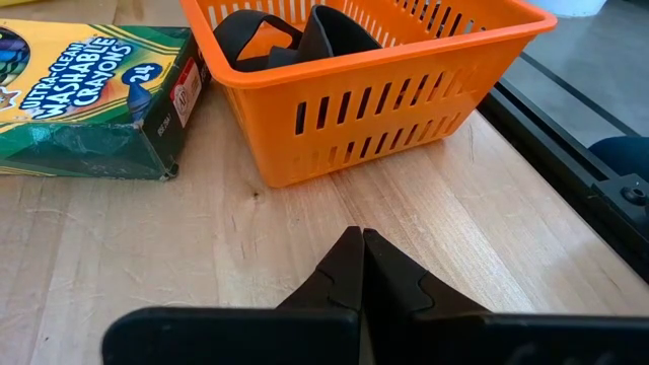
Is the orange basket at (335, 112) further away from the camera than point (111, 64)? No
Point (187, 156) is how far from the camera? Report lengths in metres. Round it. Looks like 0.12 metres.
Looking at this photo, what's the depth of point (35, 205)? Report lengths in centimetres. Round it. About 10 centimetres.
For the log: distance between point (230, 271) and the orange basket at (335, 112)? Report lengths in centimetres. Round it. Roughly 5 centimetres in a straight line.
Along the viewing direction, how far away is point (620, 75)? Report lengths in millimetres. I'd say 1273 millimetres.
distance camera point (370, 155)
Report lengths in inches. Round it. I'd estimate 5 inches.
